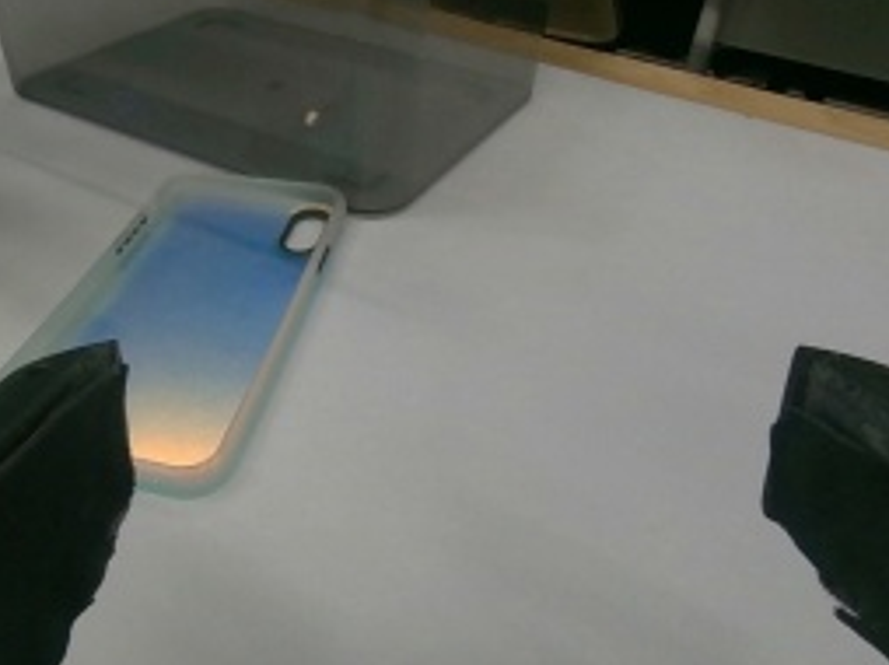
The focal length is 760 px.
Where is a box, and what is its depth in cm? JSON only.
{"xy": [292, 54], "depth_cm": 27.3}
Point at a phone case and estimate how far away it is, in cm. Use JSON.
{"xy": [194, 292], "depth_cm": 26.3}
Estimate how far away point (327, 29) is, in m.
0.259
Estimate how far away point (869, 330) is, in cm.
26.1
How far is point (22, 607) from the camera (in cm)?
6.8
